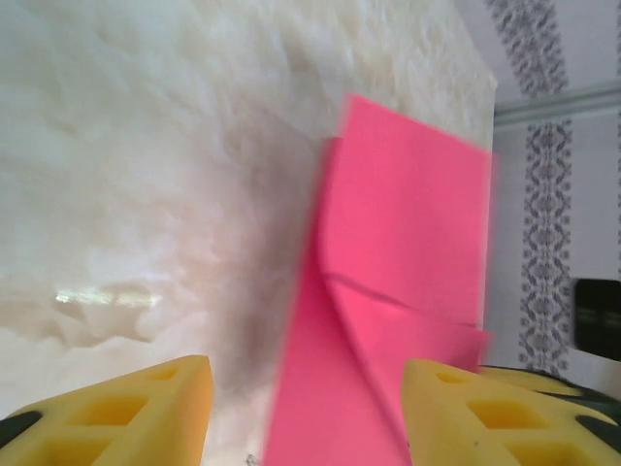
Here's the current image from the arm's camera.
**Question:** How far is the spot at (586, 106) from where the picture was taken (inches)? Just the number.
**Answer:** 25.1

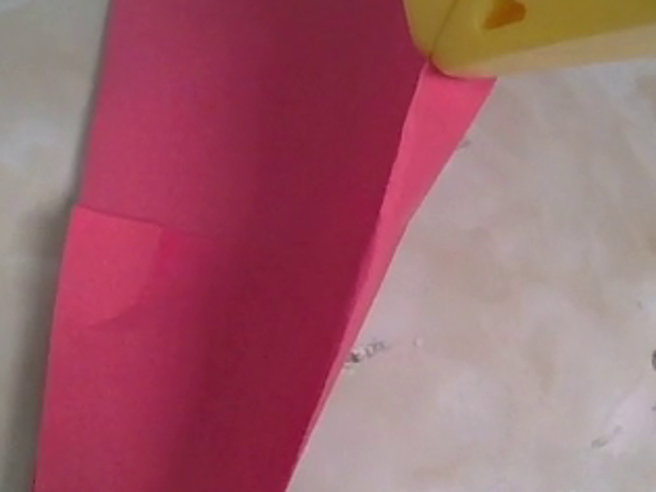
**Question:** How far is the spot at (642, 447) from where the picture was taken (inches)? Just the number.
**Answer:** 6.7

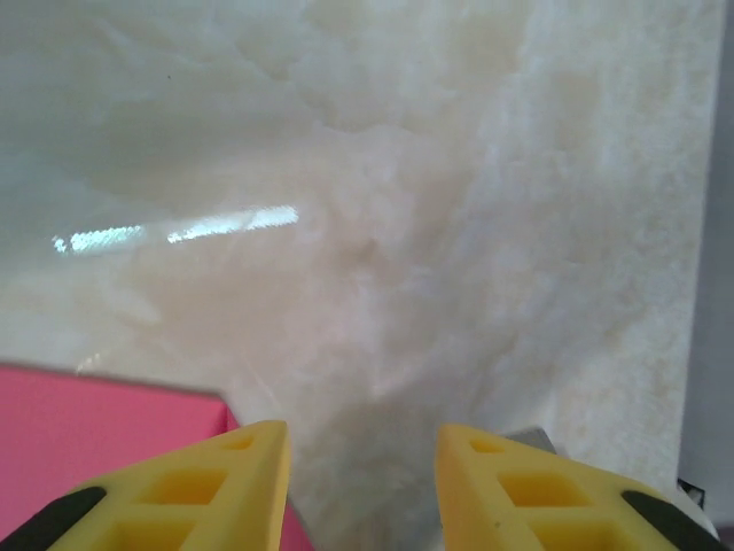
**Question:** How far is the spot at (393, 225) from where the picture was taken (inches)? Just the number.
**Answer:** 7.4

